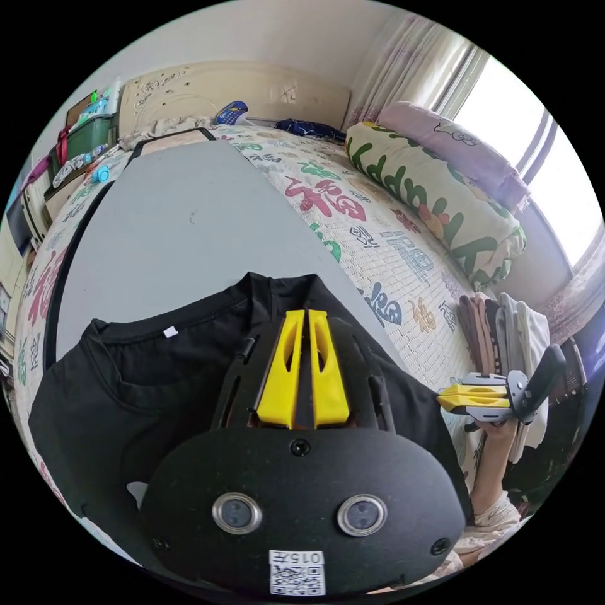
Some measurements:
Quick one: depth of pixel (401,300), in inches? ~23 inches
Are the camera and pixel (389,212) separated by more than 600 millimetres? yes
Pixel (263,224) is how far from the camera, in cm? ~56 centimetres
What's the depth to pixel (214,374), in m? ~0.30 metres
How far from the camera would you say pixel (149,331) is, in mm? ~292 millimetres
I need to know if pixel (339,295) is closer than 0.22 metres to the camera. no
